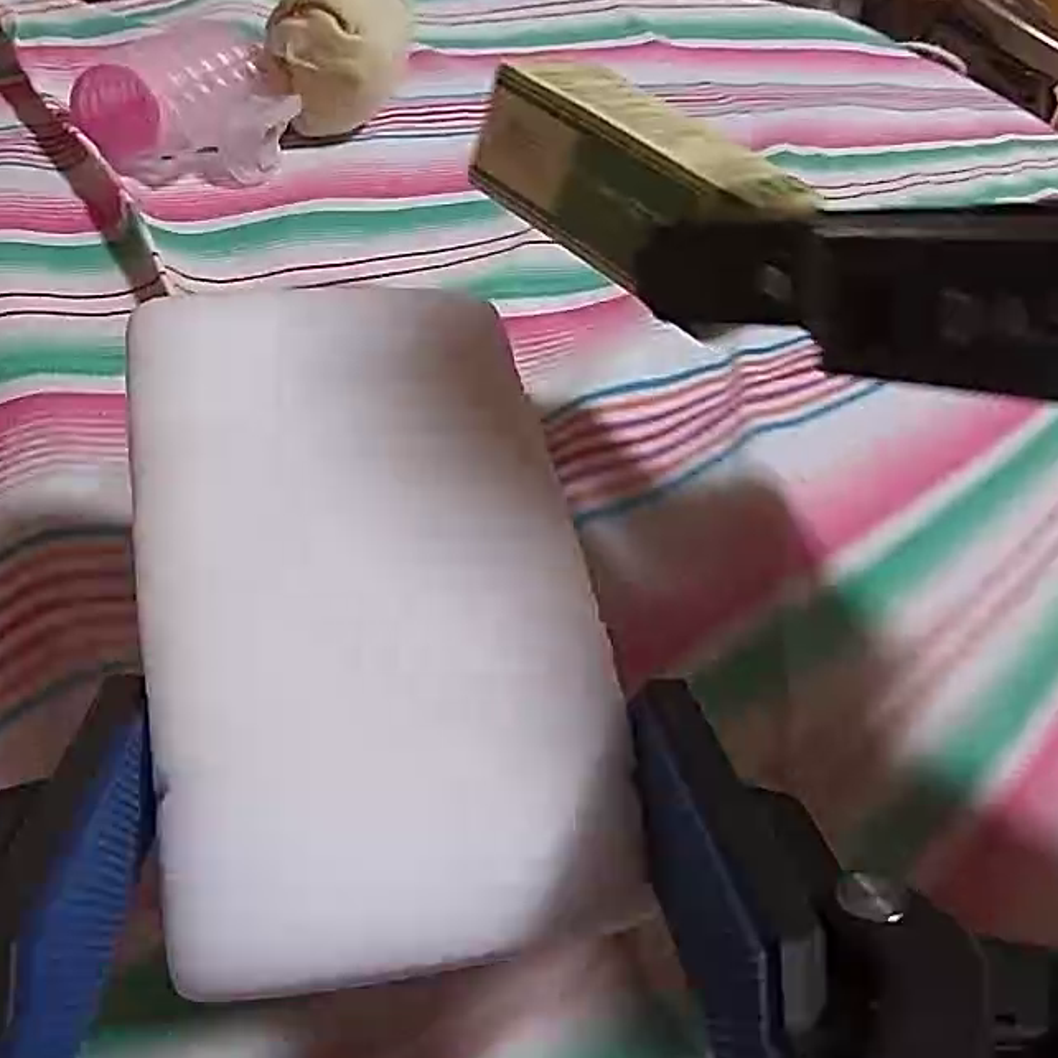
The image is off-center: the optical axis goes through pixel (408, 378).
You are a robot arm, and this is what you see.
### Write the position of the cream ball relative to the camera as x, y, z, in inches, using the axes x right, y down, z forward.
-0.7, -4.9, 12.2

